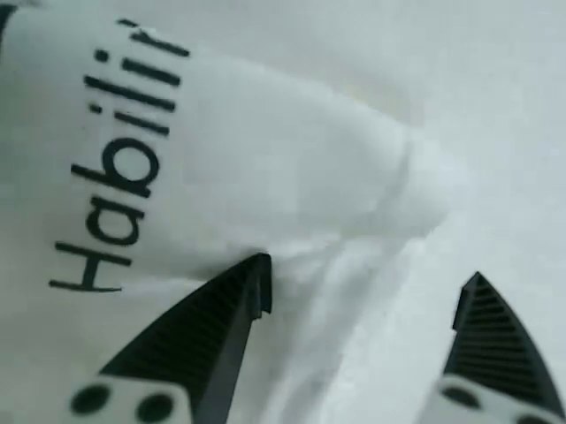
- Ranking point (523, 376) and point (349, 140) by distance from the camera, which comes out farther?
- Point (349, 140).
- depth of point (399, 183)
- 0.123 m.
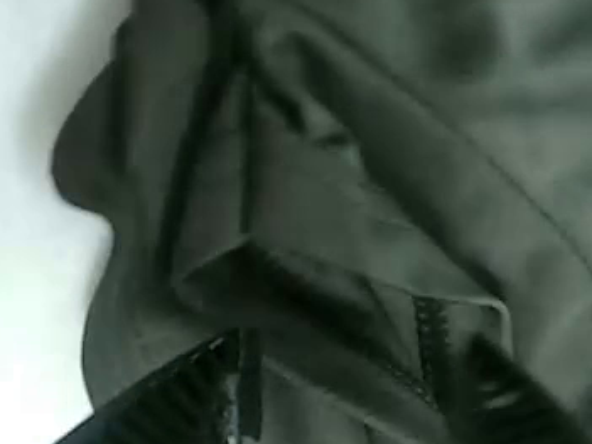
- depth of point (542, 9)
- 0.138 m.
